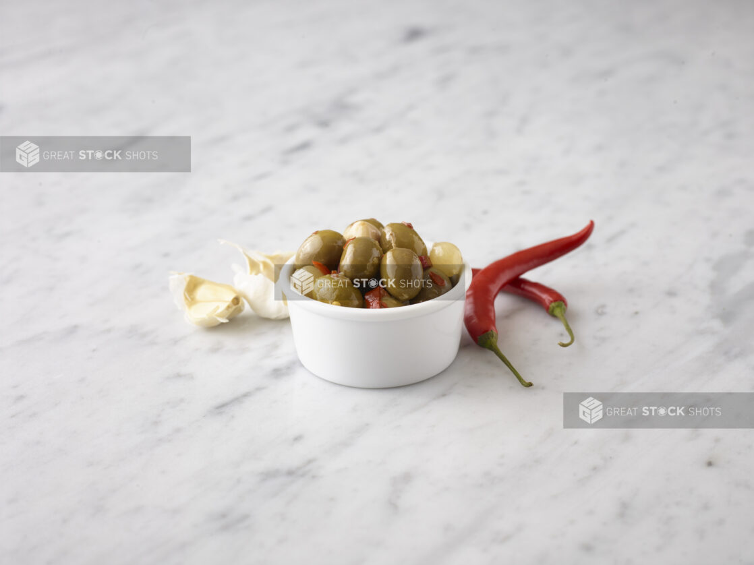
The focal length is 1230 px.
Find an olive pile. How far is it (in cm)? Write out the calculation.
Pixel: (376, 265)
Edge pixels: (295, 261), (462, 268)
Span in the image = √((462 - 295)² + (268 - 261)²) = 167 px
True span ≈ 7.9 cm
Distance from the camera = focal length × true span / span in the image = 1230 × 7.9 / 167 = 58.2 cm
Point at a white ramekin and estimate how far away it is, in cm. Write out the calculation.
Pixel: (376, 338)
Edge pixels: (293, 338), (459, 337)
Span in the image = √((459 - 293)² + (338 - 337)²) = 166 px
True span ≈ 7.8 cm
Distance from the camera = focal length × true span / span in the image = 1230 × 7.8 / 166 = 57.8 cm
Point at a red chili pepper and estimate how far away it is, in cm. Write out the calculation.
Pixel: (500, 280)
Edge pixels: (470, 334), (590, 220)
Span in the image = √((590 - 470)² + (334 - 220)²) = 166 px
True span ≈ 8.7 cm
Distance from the camera = focal length × true span / span in the image = 1230 × 8.7 / 166 = 64.5 cm
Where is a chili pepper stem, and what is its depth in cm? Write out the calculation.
Pixel: (493, 347)
Edge pixels: (483, 334), (527, 385)
Span in the image = √((527 - 483)² + (385 - 334)²) = 67 px
True span ≈ 3.4 cm
Distance from the camera = focal length × true span / span in the image = 1230 × 3.4 / 67 = 62.4 cm
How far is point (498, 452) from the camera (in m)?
0.554
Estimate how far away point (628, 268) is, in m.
0.717
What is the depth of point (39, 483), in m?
0.539
